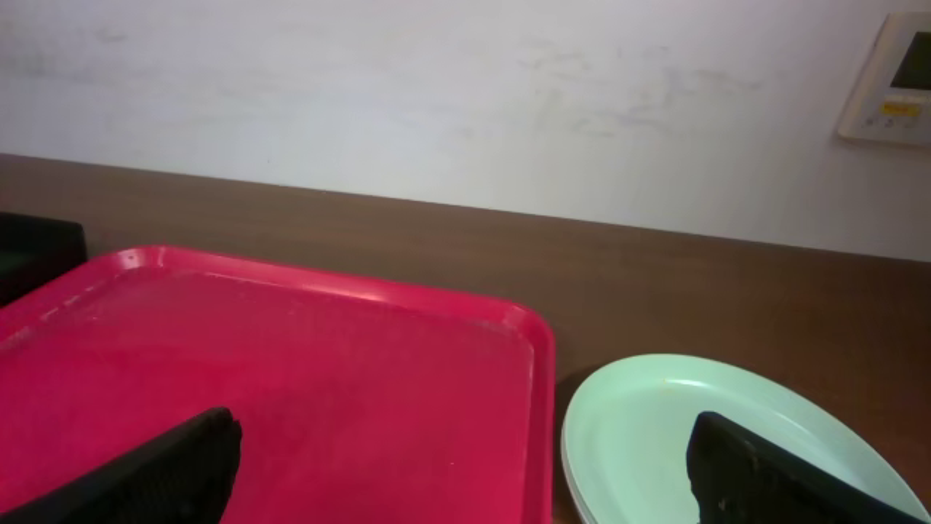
* **end effector tip to the plate at x=645, y=395 distance:** 28.0cm
* **the red tray at x=380, y=377 approach-axis distance ahead of gripper:** 20.6cm
* **the red tray at x=380, y=377 left-right offset relative to the gripper:** left: 6.1cm
